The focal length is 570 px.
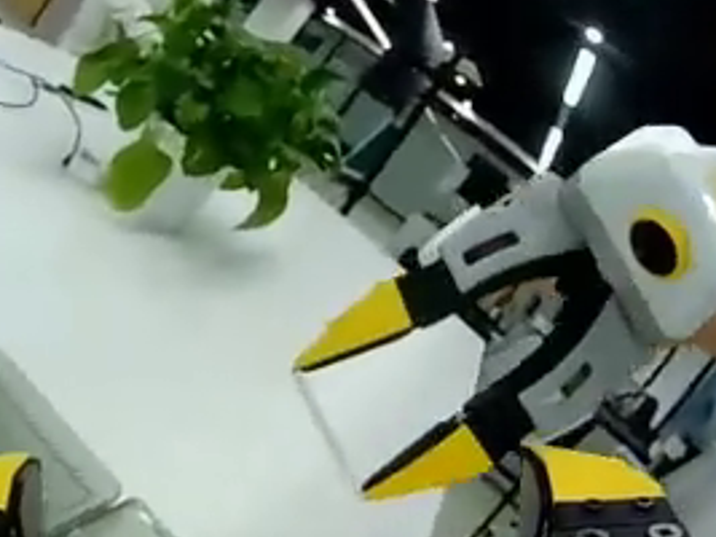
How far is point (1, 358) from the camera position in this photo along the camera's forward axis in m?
0.280

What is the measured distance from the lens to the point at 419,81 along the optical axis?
82.91 inches

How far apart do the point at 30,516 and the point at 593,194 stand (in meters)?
0.200

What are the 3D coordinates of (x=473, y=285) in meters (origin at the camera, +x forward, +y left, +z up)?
(0.215, -0.045, -0.007)

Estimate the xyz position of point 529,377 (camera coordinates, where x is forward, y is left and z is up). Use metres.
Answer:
(0.212, -0.068, -0.043)

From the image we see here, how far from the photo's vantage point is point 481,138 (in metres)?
5.704

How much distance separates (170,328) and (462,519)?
223.1cm

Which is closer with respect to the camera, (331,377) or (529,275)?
(529,275)

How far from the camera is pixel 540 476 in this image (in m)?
0.104

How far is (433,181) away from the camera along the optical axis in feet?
18.841

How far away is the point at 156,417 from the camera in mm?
397

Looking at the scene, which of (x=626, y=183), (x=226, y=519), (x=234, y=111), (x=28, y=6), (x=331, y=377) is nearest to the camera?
(x=626, y=183)

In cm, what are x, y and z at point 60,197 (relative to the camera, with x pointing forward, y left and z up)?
(56.6, 33.1, 7.5)

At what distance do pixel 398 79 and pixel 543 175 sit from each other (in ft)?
6.578

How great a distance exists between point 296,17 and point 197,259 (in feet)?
17.084

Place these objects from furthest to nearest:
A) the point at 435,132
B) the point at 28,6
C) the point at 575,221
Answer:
the point at 435,132, the point at 28,6, the point at 575,221

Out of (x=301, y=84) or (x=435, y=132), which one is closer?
(x=301, y=84)

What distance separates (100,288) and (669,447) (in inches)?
110.99

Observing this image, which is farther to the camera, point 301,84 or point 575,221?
point 301,84

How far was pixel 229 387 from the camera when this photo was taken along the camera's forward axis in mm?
513

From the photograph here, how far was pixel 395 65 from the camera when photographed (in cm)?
210.4

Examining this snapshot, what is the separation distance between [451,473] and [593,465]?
0.103 m

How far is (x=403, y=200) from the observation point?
5.779 metres
